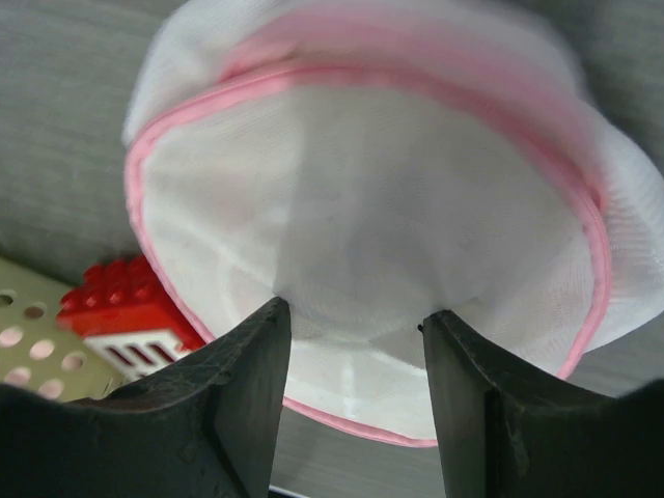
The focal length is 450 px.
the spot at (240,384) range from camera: 0.088 m
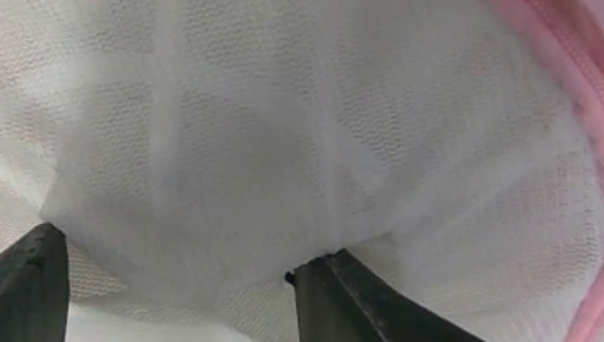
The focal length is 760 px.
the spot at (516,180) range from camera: 0.125 m
